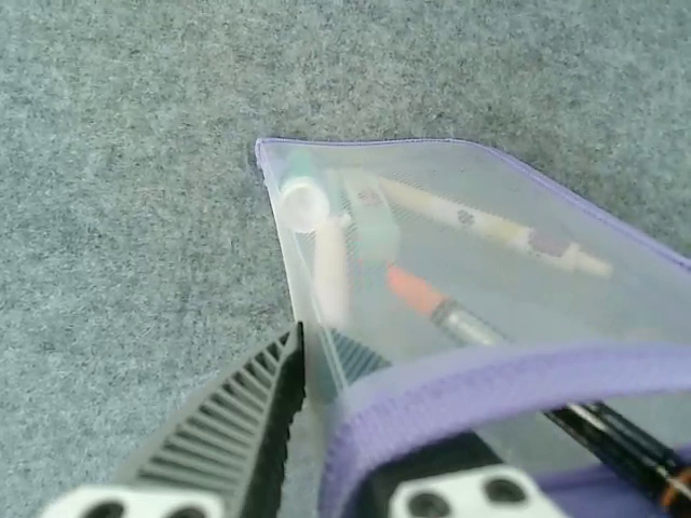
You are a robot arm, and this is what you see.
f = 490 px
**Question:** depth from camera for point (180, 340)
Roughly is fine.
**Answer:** 10 in.

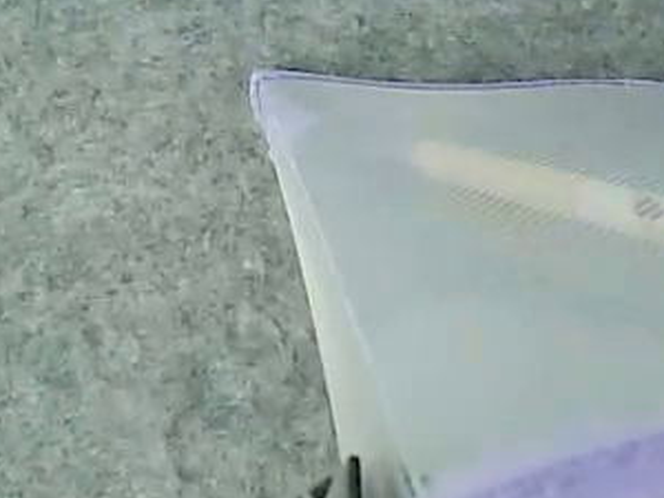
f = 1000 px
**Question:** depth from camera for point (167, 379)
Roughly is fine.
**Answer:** 11 in.

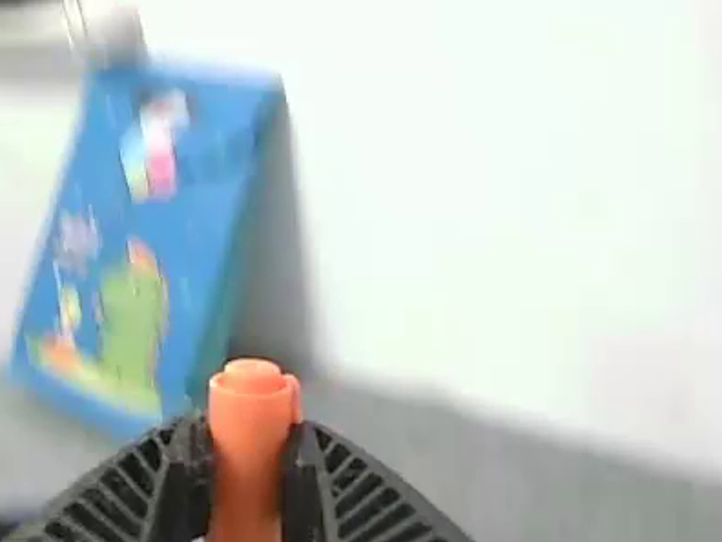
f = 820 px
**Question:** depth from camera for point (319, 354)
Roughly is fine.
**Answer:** 25 in.

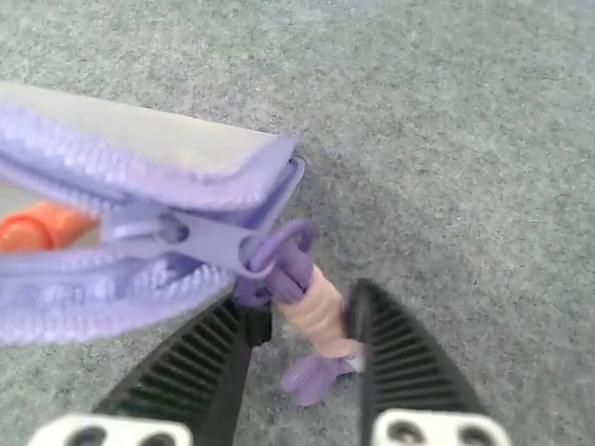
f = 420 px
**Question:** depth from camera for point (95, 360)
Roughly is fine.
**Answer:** 8 in.

